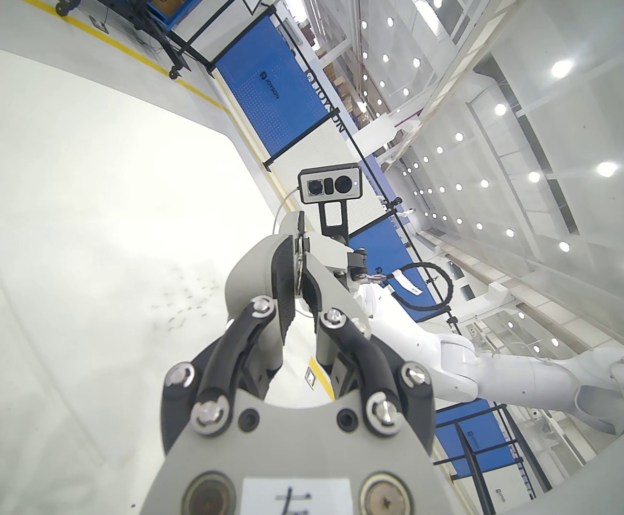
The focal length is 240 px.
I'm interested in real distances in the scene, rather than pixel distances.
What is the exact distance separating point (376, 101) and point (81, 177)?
712.5 centimetres

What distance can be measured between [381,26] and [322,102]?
12.133 feet

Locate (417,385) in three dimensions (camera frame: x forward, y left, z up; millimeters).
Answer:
(72, -33, -40)

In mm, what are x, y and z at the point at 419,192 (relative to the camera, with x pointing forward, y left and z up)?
(6547, -2964, 1807)

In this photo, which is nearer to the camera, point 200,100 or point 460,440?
point 460,440

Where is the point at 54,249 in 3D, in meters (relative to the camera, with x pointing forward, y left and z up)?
(0.181, 0.222, 0.007)

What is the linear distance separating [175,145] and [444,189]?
7216 mm

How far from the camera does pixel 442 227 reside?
6.737 meters

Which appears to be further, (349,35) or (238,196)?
(349,35)

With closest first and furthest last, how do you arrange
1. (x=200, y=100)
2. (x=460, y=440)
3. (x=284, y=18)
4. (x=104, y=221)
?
(x=104, y=221), (x=460, y=440), (x=200, y=100), (x=284, y=18)

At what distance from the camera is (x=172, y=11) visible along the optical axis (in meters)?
1.958

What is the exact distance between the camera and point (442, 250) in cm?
652.1

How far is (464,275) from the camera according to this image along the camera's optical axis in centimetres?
611.9

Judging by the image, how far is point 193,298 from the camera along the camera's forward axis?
295 mm

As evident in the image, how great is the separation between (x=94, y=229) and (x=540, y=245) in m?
6.494

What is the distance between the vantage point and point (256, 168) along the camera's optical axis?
282.1 centimetres

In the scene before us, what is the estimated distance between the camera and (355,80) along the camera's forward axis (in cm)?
574.3

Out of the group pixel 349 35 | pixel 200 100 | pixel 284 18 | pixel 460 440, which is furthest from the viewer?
pixel 349 35

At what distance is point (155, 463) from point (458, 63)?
523.9 cm

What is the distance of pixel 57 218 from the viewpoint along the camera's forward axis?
0.193 m

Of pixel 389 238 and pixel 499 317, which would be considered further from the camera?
pixel 499 317

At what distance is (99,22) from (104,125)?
7.058ft

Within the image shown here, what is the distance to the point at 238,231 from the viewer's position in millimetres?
474
